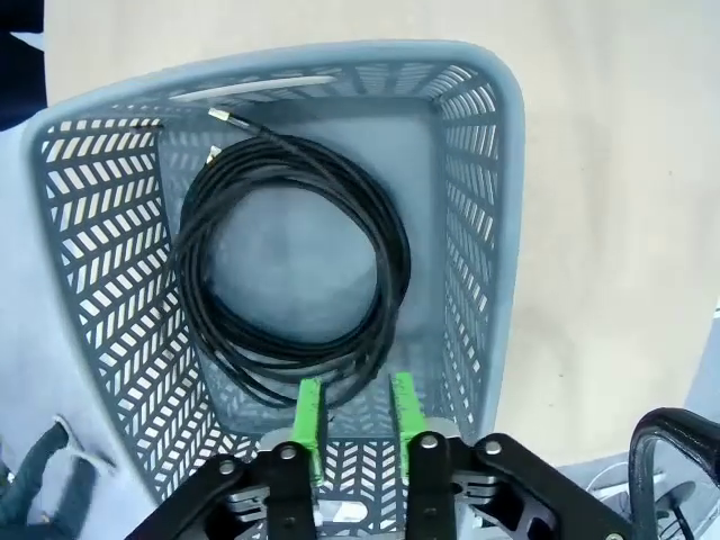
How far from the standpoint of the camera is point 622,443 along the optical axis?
0.366 m

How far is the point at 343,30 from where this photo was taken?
22.0 centimetres

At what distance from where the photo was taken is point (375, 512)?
273mm

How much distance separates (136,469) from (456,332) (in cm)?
22.9

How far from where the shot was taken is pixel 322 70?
138 mm

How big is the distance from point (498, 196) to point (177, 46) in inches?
9.30

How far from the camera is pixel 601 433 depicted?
1.166ft

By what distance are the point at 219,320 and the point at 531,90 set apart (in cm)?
27.7

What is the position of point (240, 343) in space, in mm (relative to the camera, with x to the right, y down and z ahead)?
(-98, 41, 301)

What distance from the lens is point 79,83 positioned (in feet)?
0.748

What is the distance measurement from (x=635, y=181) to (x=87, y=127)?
0.360 m

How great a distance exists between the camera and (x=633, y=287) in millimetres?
287

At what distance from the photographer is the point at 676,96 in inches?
8.68

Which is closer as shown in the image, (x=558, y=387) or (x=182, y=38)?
(x=182, y=38)

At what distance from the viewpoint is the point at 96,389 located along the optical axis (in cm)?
19.3

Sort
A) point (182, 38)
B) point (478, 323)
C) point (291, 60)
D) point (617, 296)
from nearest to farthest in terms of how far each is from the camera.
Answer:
point (291, 60) < point (478, 323) < point (182, 38) < point (617, 296)

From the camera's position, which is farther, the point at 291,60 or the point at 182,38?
the point at 182,38

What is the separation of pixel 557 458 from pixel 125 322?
410 mm

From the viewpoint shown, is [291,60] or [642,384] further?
[642,384]

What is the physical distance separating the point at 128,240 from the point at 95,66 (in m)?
0.147

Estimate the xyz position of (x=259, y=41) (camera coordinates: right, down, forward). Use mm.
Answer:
(-70, -162, 223)

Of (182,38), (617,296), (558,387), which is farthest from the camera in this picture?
(558,387)

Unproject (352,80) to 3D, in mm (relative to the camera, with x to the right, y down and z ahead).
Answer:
(-7, -98, 172)
